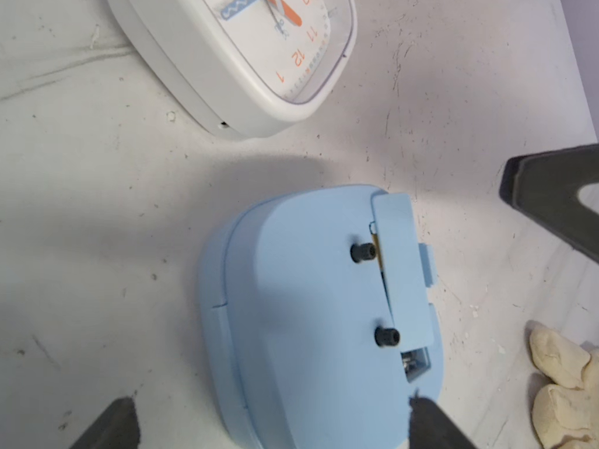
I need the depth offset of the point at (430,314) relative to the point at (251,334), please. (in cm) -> 5.2cm
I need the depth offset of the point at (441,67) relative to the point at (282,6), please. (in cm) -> 15.7cm
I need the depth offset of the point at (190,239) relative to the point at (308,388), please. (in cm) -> 2.4cm
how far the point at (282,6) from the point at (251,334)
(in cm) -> 11.9cm
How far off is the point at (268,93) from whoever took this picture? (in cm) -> 13.2cm
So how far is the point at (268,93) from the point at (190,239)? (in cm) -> 5.8cm
